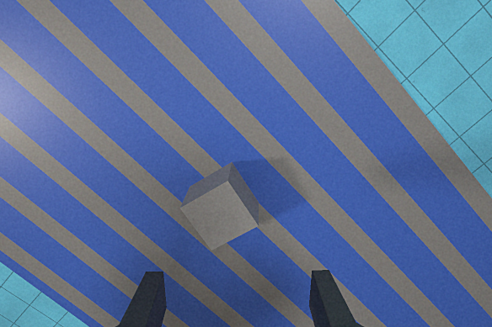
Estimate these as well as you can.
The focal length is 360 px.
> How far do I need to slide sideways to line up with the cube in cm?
Left 1.1 cm
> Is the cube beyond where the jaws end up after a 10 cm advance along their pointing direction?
No
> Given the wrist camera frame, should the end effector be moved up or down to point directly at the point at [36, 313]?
Down
